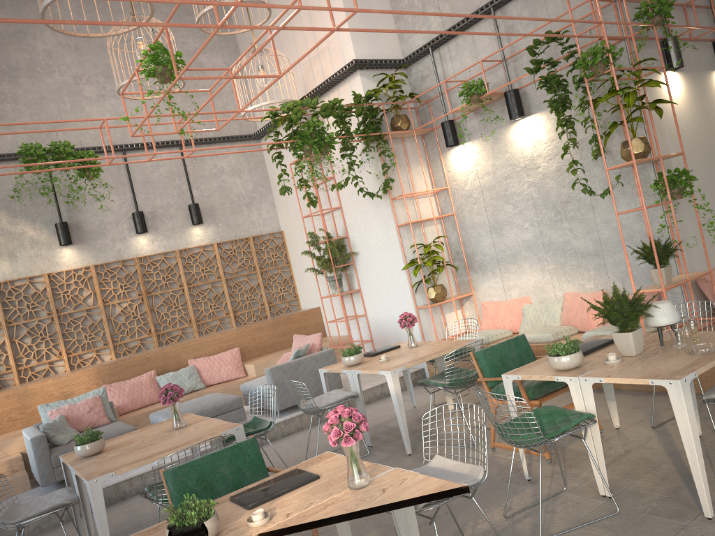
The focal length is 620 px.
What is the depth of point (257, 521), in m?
2.87
